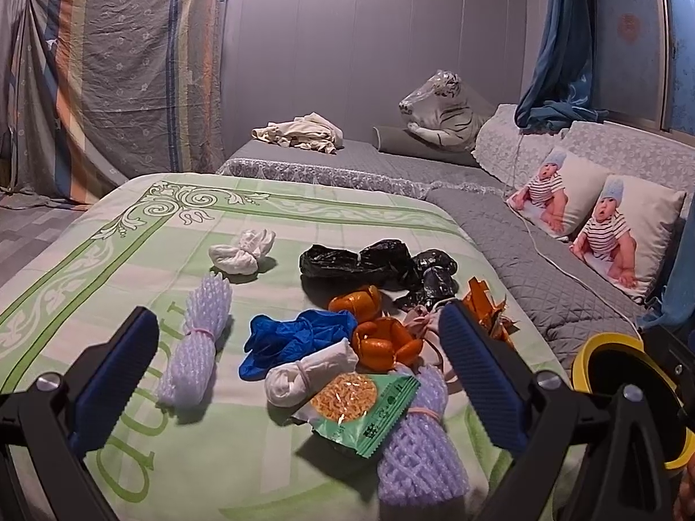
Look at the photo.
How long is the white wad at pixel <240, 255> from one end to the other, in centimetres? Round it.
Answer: 9 cm
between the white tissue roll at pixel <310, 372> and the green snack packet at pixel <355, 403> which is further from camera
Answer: the white tissue roll
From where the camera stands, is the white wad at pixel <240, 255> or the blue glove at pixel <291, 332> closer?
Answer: the blue glove
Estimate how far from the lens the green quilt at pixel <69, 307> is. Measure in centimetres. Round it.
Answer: 33 cm
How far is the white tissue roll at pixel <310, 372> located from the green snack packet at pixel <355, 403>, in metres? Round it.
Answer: 0.05 m
